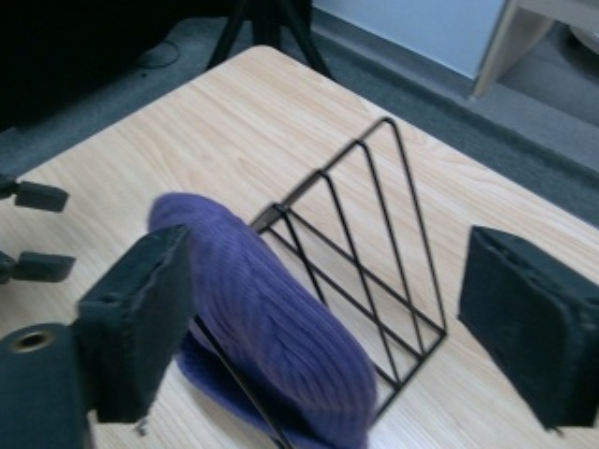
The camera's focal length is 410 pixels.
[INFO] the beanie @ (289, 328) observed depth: 19cm.
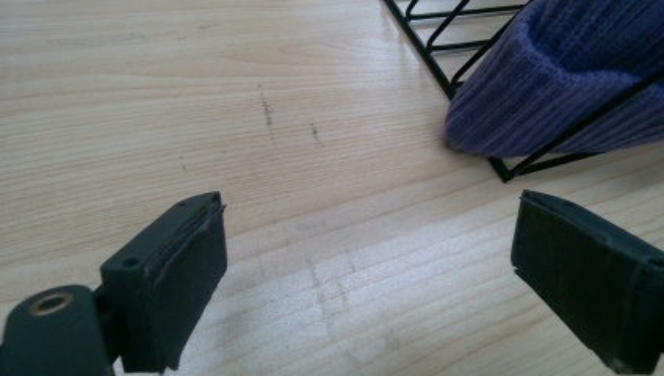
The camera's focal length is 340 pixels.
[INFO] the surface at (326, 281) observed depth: 14cm.
